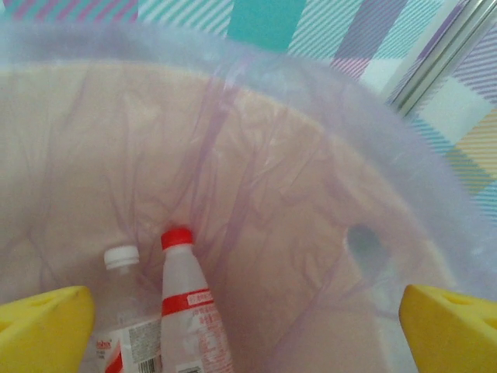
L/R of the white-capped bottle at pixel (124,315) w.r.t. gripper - Left
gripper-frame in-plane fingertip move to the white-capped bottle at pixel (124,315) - 10.8cm left, then 15.1cm down
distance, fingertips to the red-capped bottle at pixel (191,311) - 18.4cm
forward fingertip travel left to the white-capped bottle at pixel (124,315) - 12.6cm
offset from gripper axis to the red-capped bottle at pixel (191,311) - 4.5cm left, then 13.5cm down
